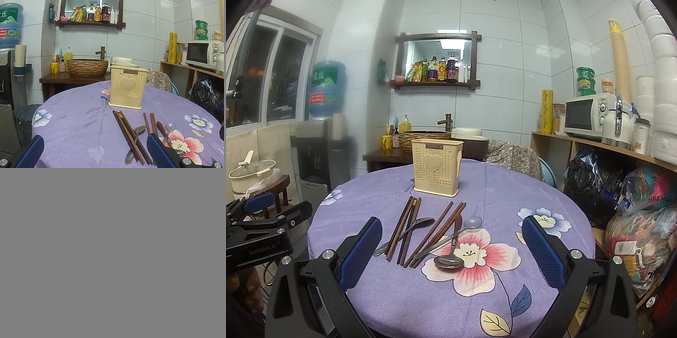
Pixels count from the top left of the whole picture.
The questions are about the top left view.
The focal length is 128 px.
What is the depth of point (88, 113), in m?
0.43
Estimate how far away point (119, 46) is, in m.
1.34
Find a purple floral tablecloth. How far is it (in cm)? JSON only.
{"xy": [78, 131], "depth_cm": 32.7}
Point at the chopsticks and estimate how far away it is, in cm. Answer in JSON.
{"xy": [128, 138], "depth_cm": 30.1}
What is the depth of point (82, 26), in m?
1.25
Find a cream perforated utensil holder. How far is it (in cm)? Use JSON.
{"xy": [127, 90], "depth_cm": 46.4}
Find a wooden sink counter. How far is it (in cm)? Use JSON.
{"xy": [74, 78], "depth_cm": 99.9}
